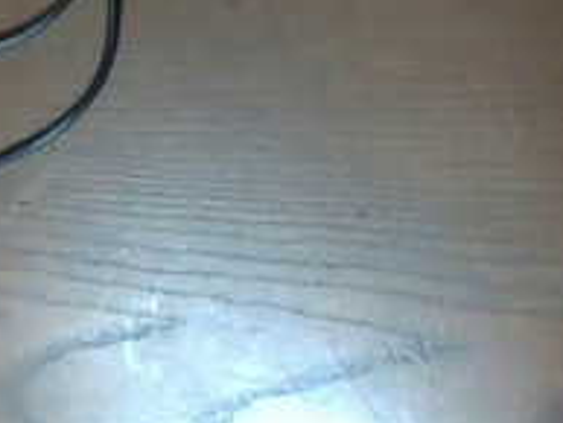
Depth estimate for point <1, 409>, please. Answer in a sentence.
Answer:
From the viewpoint of this photo, point <1, 409> is 0.420 m away.
Depth estimate for point <357, 167>, please. Answer in a sentence.
Answer:
From the viewpoint of this photo, point <357, 167> is 0.376 m away.
Depth estimate for point <398, 77>, please. Answer in a sentence.
Answer:
From the viewpoint of this photo, point <398, 77> is 0.367 m away.
Depth estimate for point <555, 398>, please. Answer in a sentence.
Answer:
From the viewpoint of this photo, point <555, 398> is 0.389 m away.
Depth estimate for point <360, 296>, please. Answer in a sentence.
Answer:
From the viewpoint of this photo, point <360, 296> is 0.388 m away.
Depth estimate for point <339, 94>, please. Answer in a sentence.
Answer:
From the viewpoint of this photo, point <339, 94> is 0.370 m away.
Say how far point <360, 296> is from point <109, 182>. Answer in a sentence.
Answer:
Measured point to point, point <360, 296> and point <109, 182> are 0.112 m apart.
Is the camera more than 0.2 m away from point <109, 182>?
Answer:
yes
